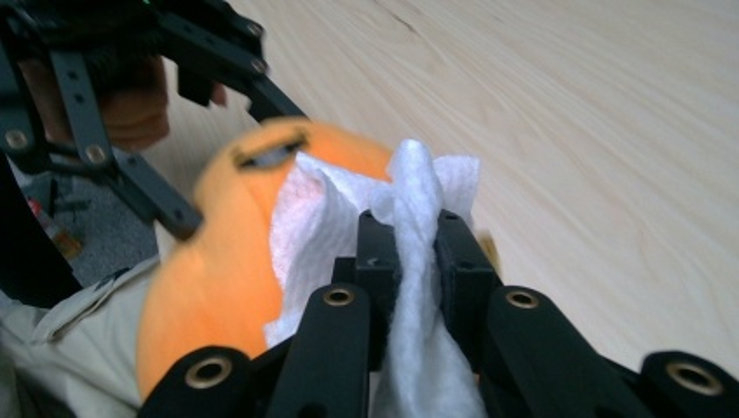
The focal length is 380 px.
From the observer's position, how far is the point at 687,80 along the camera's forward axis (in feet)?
0.957

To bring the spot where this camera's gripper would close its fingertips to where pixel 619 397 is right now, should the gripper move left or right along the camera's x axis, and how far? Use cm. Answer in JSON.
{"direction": "right", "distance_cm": 2.2}

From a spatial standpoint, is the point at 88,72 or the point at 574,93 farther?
the point at 574,93

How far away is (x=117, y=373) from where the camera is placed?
0.276 metres

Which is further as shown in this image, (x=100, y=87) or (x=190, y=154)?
(x=190, y=154)

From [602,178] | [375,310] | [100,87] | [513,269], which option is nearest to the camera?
[375,310]

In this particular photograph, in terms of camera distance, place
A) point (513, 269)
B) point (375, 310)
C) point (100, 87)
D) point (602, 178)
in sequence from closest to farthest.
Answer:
point (375, 310), point (100, 87), point (513, 269), point (602, 178)

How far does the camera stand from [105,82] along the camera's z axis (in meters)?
0.165

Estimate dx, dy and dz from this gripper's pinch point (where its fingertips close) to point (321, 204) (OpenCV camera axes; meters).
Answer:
(-0.022, -0.008, -0.008)

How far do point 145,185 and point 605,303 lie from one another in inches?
8.38

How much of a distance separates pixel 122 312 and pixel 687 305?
1.193ft

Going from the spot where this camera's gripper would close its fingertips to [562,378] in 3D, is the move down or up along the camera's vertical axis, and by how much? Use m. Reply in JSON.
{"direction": "down", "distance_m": 0.016}

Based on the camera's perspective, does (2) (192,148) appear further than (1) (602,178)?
Yes

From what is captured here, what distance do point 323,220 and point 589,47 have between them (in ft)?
1.116

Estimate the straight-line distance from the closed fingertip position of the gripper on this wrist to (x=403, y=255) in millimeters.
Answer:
27

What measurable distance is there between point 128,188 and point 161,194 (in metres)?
0.012

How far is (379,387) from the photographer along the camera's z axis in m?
0.070

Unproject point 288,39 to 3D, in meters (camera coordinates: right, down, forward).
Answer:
(-0.080, -0.169, 0.376)

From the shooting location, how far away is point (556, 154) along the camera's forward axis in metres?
0.253

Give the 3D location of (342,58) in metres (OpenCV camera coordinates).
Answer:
(-0.024, -0.138, 0.346)

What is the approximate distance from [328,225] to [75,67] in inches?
4.87

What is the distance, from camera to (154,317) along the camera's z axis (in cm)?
12.0

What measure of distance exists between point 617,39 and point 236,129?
339 mm

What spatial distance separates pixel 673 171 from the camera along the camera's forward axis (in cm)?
23.7

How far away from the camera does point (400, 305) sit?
77 millimetres

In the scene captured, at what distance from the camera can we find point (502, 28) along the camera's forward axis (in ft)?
1.178

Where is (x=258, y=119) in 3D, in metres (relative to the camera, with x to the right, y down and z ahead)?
(-0.055, -0.044, 0.187)
